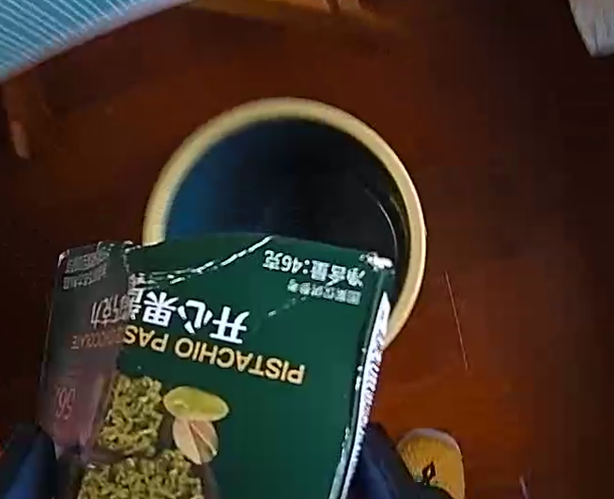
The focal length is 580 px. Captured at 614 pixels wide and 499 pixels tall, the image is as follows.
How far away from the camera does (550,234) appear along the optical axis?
677 millimetres

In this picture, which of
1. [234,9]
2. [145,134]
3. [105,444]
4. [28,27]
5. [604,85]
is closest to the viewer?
[105,444]

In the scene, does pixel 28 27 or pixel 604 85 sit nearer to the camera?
pixel 28 27

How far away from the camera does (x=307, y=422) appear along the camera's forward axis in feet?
0.324

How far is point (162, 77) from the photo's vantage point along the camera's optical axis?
75.4 cm

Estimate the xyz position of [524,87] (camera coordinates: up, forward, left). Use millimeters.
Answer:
(203, 683, -282)

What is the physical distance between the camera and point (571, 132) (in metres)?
0.671

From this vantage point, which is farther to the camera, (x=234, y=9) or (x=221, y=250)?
(x=234, y=9)

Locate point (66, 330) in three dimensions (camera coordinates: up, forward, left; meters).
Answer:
(-0.017, 0.116, 0.051)

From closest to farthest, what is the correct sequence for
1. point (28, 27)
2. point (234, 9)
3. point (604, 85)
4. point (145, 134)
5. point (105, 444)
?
point (105, 444)
point (28, 27)
point (234, 9)
point (604, 85)
point (145, 134)

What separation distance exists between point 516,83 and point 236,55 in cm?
36.8

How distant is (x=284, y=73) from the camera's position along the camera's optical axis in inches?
28.82

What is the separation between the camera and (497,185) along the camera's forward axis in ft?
2.261

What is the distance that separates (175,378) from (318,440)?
2.8 centimetres

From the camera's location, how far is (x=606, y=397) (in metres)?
0.659

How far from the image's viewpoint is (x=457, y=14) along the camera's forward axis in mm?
697

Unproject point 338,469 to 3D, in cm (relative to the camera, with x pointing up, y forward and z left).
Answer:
(-3.9, 9.8, -0.6)

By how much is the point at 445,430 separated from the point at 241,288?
657mm

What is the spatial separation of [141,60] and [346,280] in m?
0.747

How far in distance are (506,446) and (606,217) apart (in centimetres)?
31.1

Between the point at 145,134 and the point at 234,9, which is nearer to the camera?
the point at 234,9

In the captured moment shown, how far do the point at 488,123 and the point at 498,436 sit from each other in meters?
0.386

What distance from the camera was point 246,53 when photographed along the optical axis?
73.9 cm
